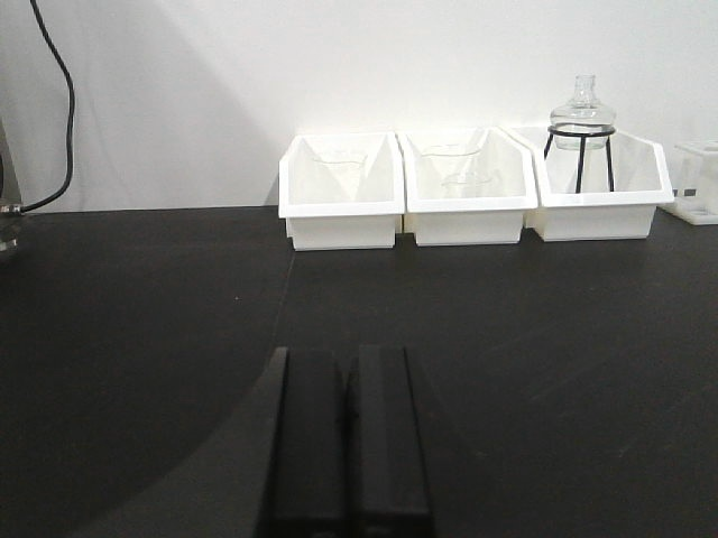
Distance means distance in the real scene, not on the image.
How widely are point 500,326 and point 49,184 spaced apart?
0.753 meters

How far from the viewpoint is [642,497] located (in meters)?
0.326

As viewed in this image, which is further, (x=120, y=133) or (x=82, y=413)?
(x=120, y=133)

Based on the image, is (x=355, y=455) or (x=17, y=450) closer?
(x=355, y=455)

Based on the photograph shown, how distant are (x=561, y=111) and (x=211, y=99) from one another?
50.2cm

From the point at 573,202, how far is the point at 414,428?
63.4cm

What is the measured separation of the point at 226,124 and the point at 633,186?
587mm

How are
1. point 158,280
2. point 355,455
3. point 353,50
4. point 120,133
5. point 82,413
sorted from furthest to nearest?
1. point 120,133
2. point 353,50
3. point 158,280
4. point 82,413
5. point 355,455

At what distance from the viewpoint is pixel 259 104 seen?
853 mm

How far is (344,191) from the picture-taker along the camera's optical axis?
0.857 m

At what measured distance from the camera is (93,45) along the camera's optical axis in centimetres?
82.5

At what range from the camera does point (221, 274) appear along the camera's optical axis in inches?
25.82

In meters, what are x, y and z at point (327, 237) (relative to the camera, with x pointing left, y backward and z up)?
(0.023, -0.704, 0.010)

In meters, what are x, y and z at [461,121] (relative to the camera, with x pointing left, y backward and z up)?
(-0.179, -0.857, 0.190)

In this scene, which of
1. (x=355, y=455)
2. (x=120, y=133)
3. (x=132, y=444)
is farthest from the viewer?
(x=120, y=133)

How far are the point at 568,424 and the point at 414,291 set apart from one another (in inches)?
9.08

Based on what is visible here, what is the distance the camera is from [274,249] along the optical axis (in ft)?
2.371

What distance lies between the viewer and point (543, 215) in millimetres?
693

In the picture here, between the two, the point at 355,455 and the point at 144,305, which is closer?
the point at 355,455

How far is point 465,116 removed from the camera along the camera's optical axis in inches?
33.60

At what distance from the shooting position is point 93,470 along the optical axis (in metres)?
0.368

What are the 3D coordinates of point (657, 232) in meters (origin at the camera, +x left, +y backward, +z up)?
(-0.401, -0.717, 0.016)

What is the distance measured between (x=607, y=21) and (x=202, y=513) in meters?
0.901
